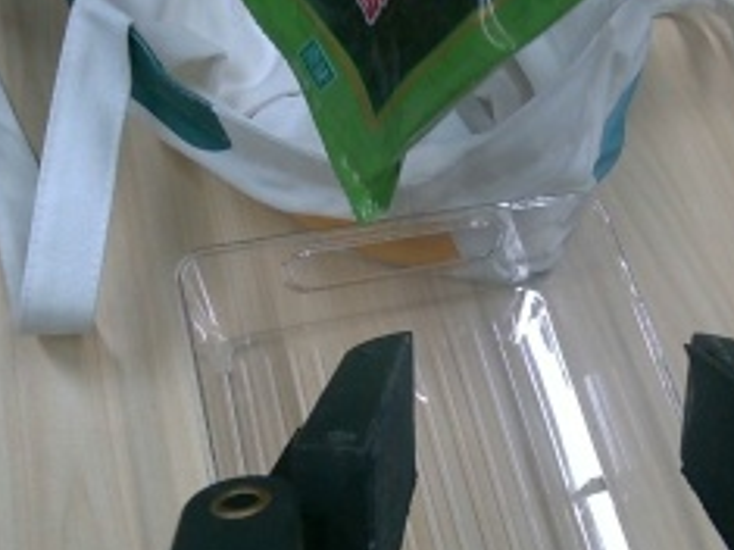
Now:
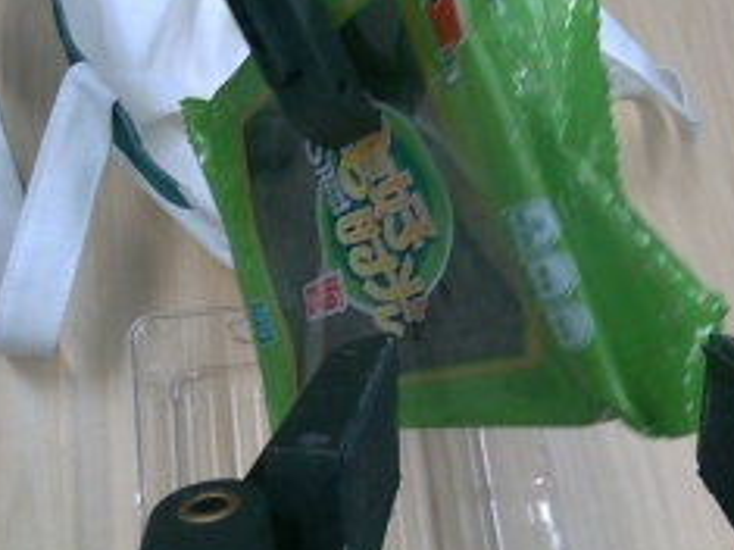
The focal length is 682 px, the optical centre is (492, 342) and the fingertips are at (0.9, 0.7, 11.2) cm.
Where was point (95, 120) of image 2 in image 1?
[109, 57]
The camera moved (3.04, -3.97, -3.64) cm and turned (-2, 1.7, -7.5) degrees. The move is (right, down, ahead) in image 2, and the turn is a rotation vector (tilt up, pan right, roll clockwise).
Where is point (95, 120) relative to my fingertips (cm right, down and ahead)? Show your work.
In image 1: (109, 57)
Lens distortion: small
With the camera's turn undone = (109, 57) rotated by (2, -1.7, 7.5) degrees = (119, -27)
Shift in y = -27 − 120 = -147 px
Pixels from centre = -27 − 342 = -369 px
Depth = (focal length × move down − pixels from centre × move ahead) ÷ shift = (682 × (-3.97) − (-369) × (-3.64)) ÷ (-147) = (-2707.54 − 1343.16) ÷ (-147) = -4050.7 ÷ (-147) = 27.6 cm
Right of the camera ≈ -16.2 cm
Down from the camera ≈ -9.1 cm
Offset = (right, down, depth) − fingertips = (-16.2, -9.1, 27.6) − (0.9, 0.7, 11.2) = (-17.1, -9.8, 16.4) cm
Is that point where the fingertips would close? no
